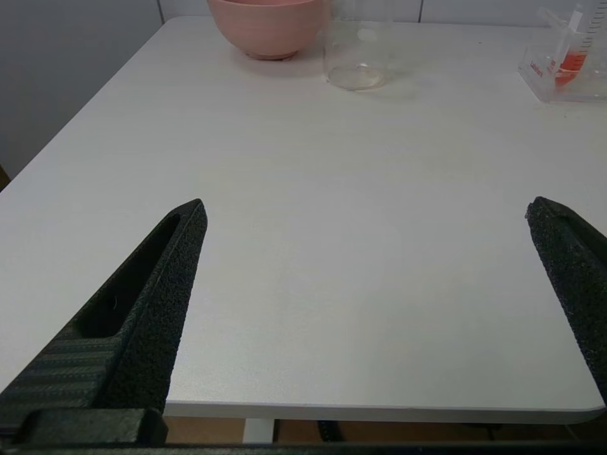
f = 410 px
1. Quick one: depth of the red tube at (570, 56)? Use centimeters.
40.8 centimetres
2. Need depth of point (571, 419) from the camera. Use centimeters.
20.2 centimetres
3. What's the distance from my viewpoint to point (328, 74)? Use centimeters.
47.4 centimetres
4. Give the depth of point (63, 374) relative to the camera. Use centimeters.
6.9 centimetres
